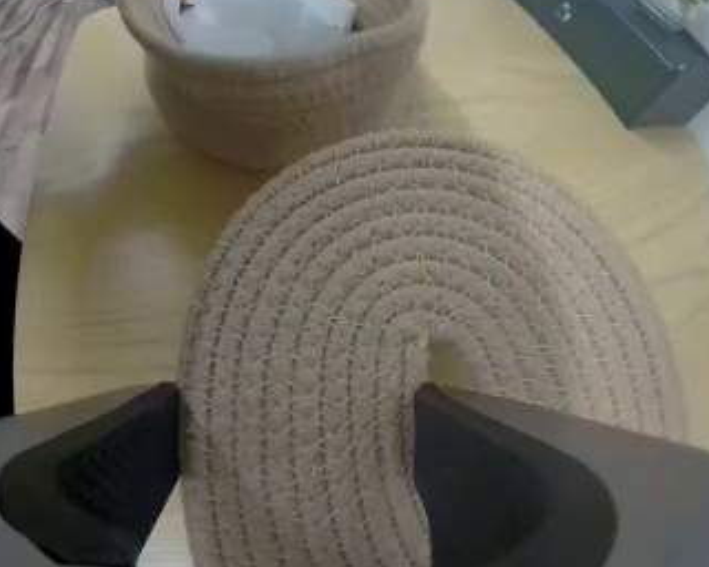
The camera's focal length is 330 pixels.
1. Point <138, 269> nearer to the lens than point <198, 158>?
yes
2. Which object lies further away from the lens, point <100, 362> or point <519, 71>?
point <519, 71>
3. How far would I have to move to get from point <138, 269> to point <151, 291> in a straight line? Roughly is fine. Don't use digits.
fifteen millimetres
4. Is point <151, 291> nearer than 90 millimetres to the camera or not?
no
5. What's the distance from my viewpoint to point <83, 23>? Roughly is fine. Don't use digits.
one hundred ninety millimetres
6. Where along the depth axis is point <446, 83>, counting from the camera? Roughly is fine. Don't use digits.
two hundred twenty-one millimetres
